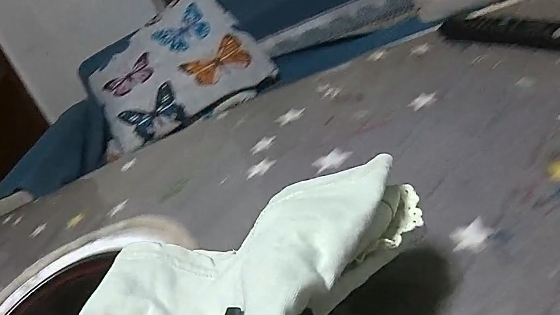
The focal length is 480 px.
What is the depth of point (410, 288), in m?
0.243
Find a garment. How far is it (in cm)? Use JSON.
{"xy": [325, 232], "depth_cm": 16.8}
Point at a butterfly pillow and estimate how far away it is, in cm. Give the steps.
Position in the image: (192, 56)
Edge pixels: (111, 131), (238, 27)
Size in pixels = √((238 − 111)² + (131 − 27)²) = 164 px
Actual size ≈ 59.8 cm
Distance from the camera = focal length × actual size / size in pixels = 480 × 59.8 / 164 = 175.0 cm
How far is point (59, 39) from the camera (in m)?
2.050
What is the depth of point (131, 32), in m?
2.040
